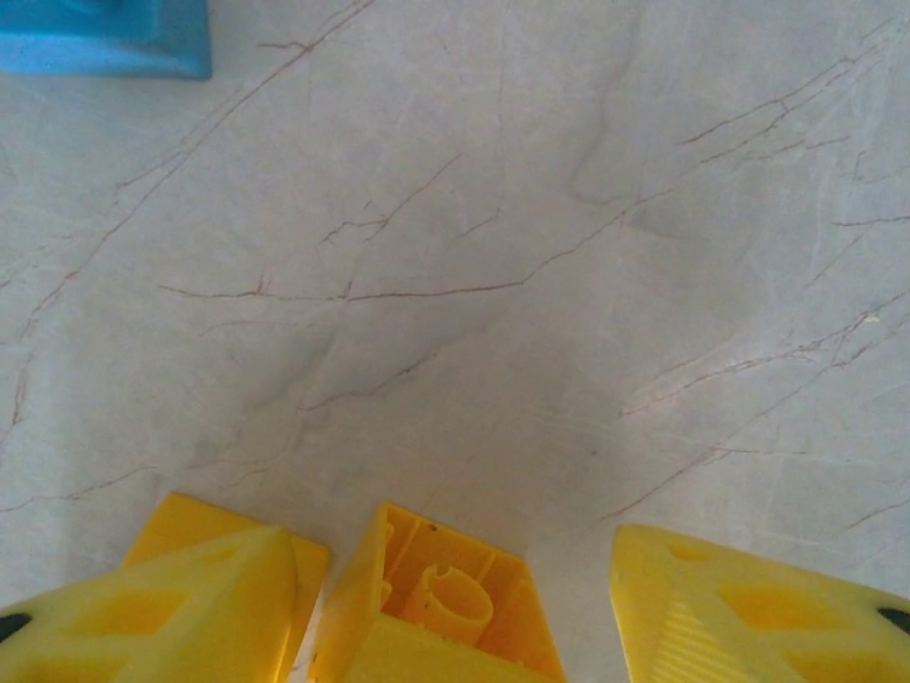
Quick one: tapping the yellow brick @ (434,605) to move it farther from the blue brick @ (107,36). left or right side, as seen in the image? Answer: Left
Which arrow key, left or right, moves a cursor on this image from the yellow brick @ (434,605) toward the blue brick @ (107,36)? Answer: Left
